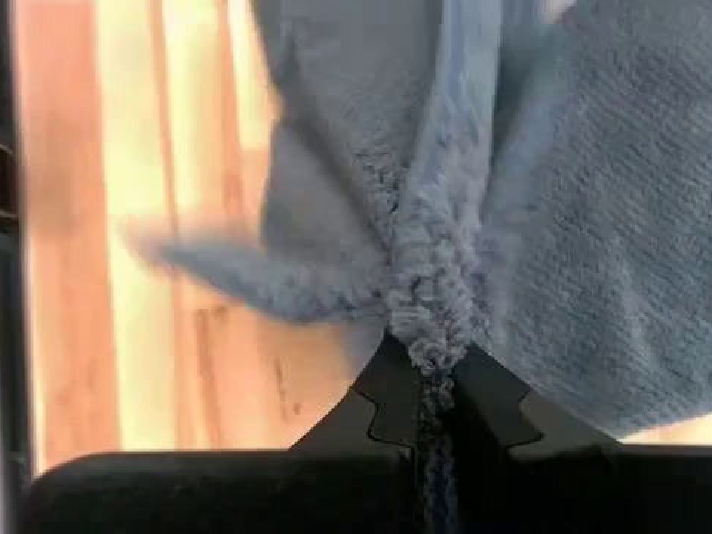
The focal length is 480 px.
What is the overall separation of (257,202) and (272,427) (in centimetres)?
14.7

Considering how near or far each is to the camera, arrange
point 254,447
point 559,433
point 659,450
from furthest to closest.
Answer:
1. point 254,447
2. point 559,433
3. point 659,450

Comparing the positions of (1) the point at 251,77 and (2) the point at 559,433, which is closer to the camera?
(2) the point at 559,433

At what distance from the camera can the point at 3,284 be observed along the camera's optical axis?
316 millimetres

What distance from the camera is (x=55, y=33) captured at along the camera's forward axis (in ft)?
1.101

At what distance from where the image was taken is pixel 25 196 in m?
0.322

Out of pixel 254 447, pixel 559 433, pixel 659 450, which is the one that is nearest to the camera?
pixel 659 450

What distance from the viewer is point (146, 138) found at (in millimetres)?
330

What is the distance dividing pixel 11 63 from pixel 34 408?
0.745 feet

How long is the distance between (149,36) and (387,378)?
0.349 meters

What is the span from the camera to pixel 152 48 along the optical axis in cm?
33.7

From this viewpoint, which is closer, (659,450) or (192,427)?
(659,450)

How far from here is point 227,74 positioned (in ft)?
1.108

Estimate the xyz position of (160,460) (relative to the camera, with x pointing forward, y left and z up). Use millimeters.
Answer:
(34, 14, -14)

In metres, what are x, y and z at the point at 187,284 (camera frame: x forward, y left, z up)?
(0.319, 0.109, -0.011)

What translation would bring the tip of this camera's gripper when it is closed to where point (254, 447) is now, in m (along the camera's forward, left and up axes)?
(0.196, 0.081, -0.094)

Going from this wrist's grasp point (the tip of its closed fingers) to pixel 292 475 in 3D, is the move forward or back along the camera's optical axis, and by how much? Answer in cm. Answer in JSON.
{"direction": "back", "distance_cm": 7.4}

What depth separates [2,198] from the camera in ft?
0.980

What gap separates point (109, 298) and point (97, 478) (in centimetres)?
31.6

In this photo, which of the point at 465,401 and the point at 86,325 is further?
the point at 86,325

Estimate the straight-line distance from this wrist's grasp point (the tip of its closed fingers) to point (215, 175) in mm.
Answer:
260

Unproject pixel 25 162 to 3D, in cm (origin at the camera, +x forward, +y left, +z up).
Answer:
(32.5, 21.5, 6.8)

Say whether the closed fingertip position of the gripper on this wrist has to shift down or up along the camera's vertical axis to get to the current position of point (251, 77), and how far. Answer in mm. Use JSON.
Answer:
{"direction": "up", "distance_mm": 150}

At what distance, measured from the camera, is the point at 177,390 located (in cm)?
31.2

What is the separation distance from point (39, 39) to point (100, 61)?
42 millimetres

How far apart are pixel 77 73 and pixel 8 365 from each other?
0.196 metres

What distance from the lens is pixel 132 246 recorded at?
32.1cm
